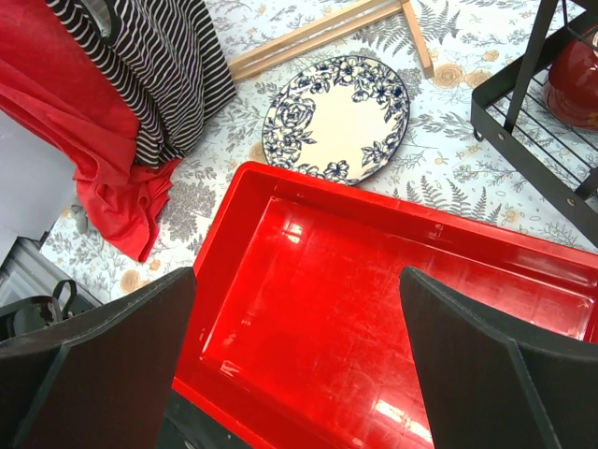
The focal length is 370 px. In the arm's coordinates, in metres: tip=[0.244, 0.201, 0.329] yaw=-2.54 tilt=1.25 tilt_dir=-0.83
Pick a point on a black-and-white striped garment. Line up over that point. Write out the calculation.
Black-and-white striped garment: at (156, 50)
Going straight down, the gripper lands at: (403, 333)
Error right in the image ≈ -0.222 m
Error up in the image ≈ 0.304 m
Image right, in the arm's axes = (cos(yaw), sin(yaw)) = (cos(-2.54), sin(-2.54)) = (-0.824, -0.566)
Image up, in the arm's axes = (-sin(yaw), cos(yaw)) = (0.566, -0.824)
Move = error right × image right + error up × image up = -0.222 × (-0.824, -0.566) + 0.304 × (0.566, -0.824) = (0.355, -0.125) m
Target = tip + move = (0.244, 0.201) + (0.355, -0.125) = (0.599, 0.076) m
Distance to move = √(0.355² + (-0.125)²) = 0.376 m
Lined up before moving (within 0.02 m)? 0.376 ≥ 0.02, so no
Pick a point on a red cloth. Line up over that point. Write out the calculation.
Red cloth: at (54, 93)
Going straight down, the gripper lands at: (403, 333)
Error right in the image ≈ -0.341 m
Error up in the image ≈ 0.261 m
Image right, in the arm's axes = (cos(yaw), sin(yaw)) = (cos(-2.54), sin(-2.54)) = (-0.824, -0.566)
Image up, in the arm's axes = (-sin(yaw), cos(yaw)) = (0.566, -0.824)
Move = error right × image right + error up × image up = -0.341 × (-0.824, -0.566) + 0.261 × (0.566, -0.824) = (0.429, -0.022) m
Target = tip + move = (0.244, 0.201) + (0.429, -0.022) = (0.673, 0.179) m
Distance to move = √(0.429² + (-0.022)²) = 0.430 m
Lined up before moving (within 0.02 m)? 0.430 ≥ 0.02, so no
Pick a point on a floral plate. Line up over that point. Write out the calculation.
Floral plate: at (334, 126)
Going straight down, the gripper lands at: (403, 333)
Error right in the image ≈ -0.069 m
Error up in the image ≈ 0.289 m
Image right, in the arm's axes = (cos(yaw), sin(yaw)) = (cos(-2.54), sin(-2.54)) = (-0.824, -0.566)
Image up, in the arm's axes = (-sin(yaw), cos(yaw)) = (0.566, -0.824)
Move = error right × image right + error up × image up = -0.069 × (-0.824, -0.566) + 0.289 × (0.566, -0.824) = (0.220, -0.199) m
Target = tip + move = (0.244, 0.201) + (0.220, -0.199) = (0.464, 0.002) m
Distance to move = √(0.220² + (-0.199)²) = 0.297 m
Lined up before moving (within 0.02 m)? 0.297 ≥ 0.02, so no
